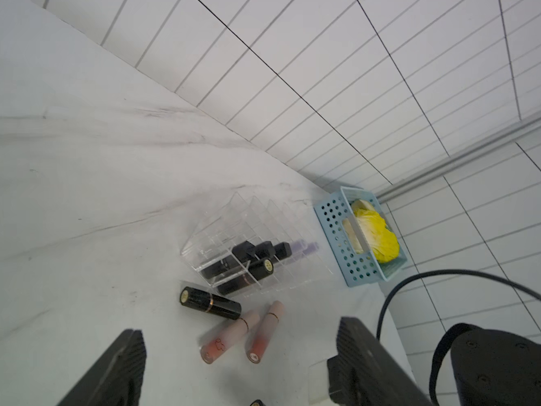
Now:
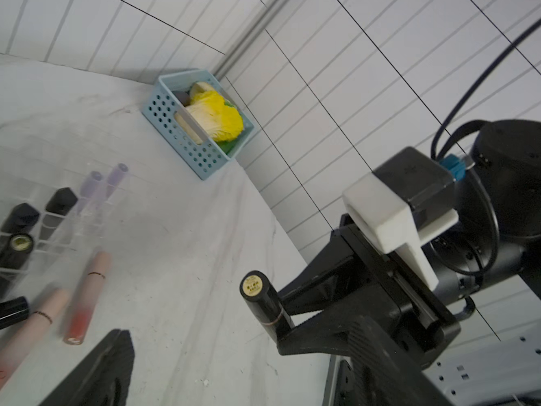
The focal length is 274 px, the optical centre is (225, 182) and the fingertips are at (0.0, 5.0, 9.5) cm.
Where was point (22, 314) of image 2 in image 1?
[237, 315]
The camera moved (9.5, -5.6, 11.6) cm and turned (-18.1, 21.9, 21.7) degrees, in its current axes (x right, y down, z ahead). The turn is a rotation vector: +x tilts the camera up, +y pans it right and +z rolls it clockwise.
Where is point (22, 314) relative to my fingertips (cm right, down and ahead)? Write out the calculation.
Same point in image 1: (237, 315)
Lens distortion: small
With the camera's turn undone = (237, 315) rotated by (18.1, -21.9, -21.7) degrees = (165, 229)
Shift in x = 165 - 22 = 143 px
Pixels from centre = 165 - 225 = -60 px
Depth = (focal length * move right - pixels from centre * move ahead) / shift = (274 * 9.5 - (-60) * 11.6) / 143 = (2603 - (-696)) / 143 = 3299 / 143 = 23.1 cm
Right of the camera ≈ -17.1 cm
Down from the camera ≈ 10.4 cm
Offset = (right, down, depth) - fingertips = (-17.1, 10.4, 23.1) - (0.0, 5.0, 9.5) = (-17.1, 5.4, 13.6) cm
Between the fingers? no
